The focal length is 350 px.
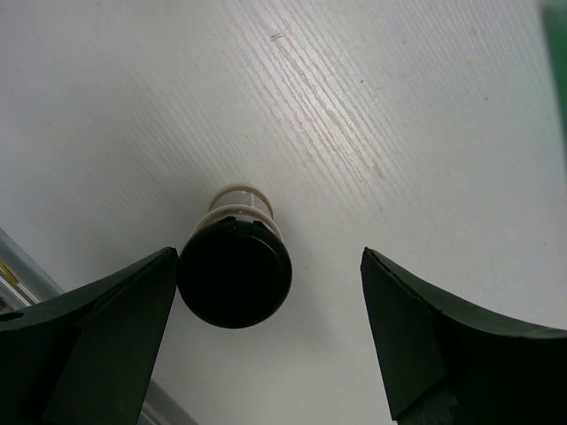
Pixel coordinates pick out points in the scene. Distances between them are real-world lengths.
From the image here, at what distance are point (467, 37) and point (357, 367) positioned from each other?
23.1 centimetres

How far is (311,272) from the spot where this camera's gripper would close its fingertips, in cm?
9.0

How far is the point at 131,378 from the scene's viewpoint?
0.341 ft

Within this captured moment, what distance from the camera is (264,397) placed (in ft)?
0.824

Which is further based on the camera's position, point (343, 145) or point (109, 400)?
point (343, 145)

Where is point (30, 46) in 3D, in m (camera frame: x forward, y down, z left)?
(0.188, -0.094, 0.139)

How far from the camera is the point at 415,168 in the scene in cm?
22.5

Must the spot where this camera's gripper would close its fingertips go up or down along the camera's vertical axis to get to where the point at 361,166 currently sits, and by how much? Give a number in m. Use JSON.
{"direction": "up", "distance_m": 0.049}

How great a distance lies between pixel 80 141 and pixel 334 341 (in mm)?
209

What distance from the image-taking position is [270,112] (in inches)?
8.20

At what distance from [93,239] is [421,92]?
223mm

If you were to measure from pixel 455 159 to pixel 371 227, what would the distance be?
0.232 feet

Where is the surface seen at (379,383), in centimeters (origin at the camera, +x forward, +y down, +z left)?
(25.8, 12.5, -7.2)

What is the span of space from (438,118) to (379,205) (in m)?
0.066

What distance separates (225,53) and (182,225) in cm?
10.6

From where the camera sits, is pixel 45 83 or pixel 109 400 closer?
pixel 109 400

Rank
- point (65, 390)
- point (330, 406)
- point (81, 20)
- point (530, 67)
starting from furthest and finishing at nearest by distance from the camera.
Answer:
point (330, 406) → point (530, 67) → point (81, 20) → point (65, 390)

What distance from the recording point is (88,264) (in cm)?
21.7

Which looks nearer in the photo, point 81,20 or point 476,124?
point 81,20

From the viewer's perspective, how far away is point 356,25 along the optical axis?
0.202m

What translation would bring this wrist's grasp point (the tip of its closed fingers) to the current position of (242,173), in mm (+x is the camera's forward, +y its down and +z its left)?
(65, -44, 19)

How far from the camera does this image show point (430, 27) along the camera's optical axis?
8.12 inches

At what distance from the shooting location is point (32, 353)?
63 mm

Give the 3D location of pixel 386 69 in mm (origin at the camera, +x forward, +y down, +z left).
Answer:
(209, -90, -63)

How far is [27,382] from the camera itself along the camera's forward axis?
0.062 metres

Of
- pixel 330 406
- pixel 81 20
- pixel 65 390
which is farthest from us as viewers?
pixel 330 406

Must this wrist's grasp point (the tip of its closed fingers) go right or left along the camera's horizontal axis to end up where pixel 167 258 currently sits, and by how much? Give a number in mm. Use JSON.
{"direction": "left", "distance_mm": 39}
